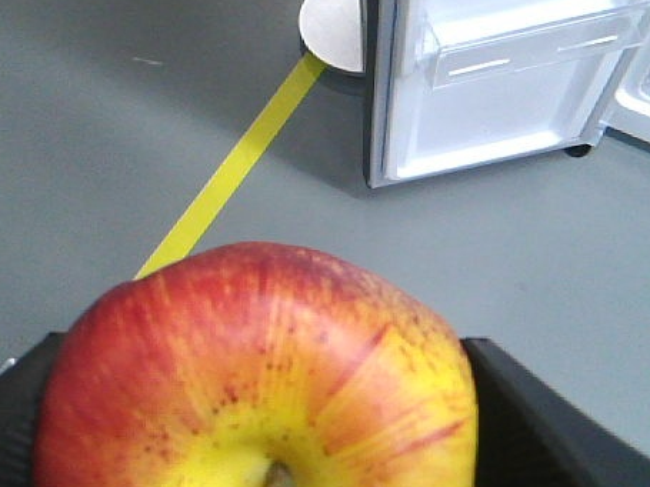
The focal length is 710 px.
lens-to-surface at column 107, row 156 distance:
132.5 cm
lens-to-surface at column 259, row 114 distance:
134.9 cm
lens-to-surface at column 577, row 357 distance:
112.2 cm
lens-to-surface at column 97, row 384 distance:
9.5 cm
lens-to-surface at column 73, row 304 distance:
119.6 cm
